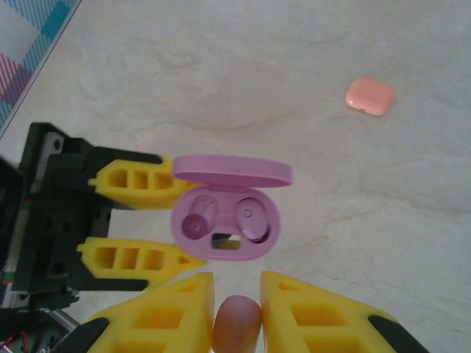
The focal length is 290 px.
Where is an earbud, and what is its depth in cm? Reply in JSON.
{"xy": [252, 223], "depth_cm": 15.1}
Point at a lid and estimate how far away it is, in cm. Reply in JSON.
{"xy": [216, 169], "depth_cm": 12.7}
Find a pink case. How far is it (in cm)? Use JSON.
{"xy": [223, 207], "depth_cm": 15.6}
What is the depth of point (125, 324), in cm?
6.1
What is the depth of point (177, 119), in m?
0.483
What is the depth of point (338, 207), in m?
0.393
